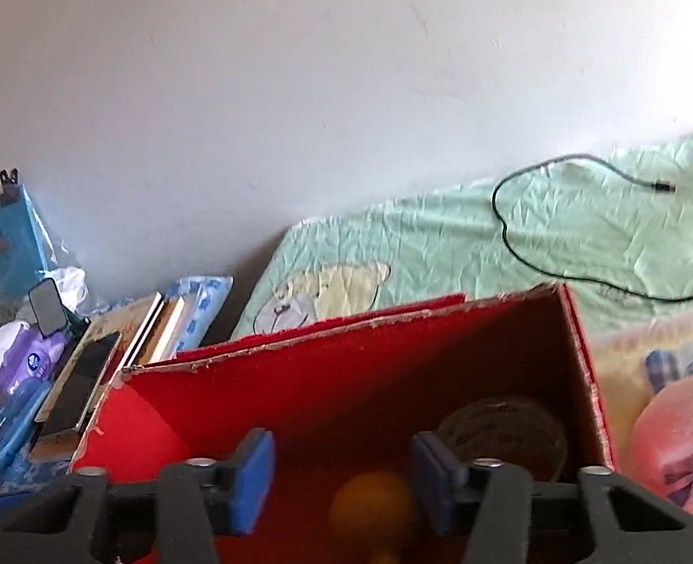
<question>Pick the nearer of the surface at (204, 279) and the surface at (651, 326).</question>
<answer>The surface at (651, 326)</answer>
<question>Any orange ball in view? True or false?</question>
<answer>True</answer>
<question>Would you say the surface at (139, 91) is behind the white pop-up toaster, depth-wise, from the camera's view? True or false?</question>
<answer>Not in this picture</answer>
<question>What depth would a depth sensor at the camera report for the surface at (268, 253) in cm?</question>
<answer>77.6 centimeters</answer>
